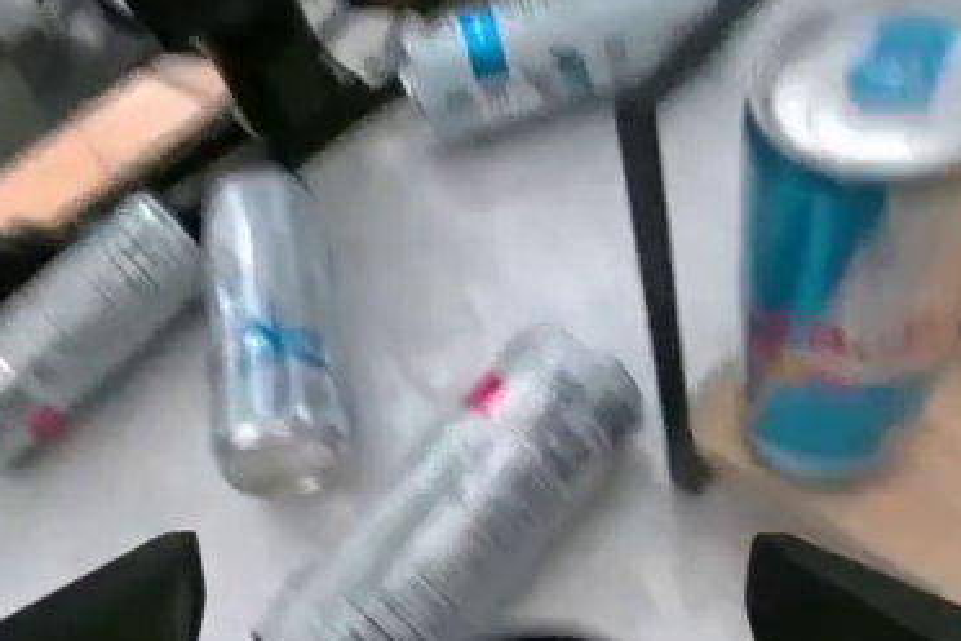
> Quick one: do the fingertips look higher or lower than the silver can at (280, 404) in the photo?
lower
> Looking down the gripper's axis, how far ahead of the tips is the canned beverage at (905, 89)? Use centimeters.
about 7.5 cm
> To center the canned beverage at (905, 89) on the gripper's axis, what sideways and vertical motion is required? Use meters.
0.084 m right, 0.062 m up
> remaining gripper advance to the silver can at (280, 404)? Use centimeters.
about 21.6 cm
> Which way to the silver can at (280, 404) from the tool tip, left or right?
left
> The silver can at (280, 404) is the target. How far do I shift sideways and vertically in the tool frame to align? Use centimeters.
5.9 cm left, 4.7 cm down
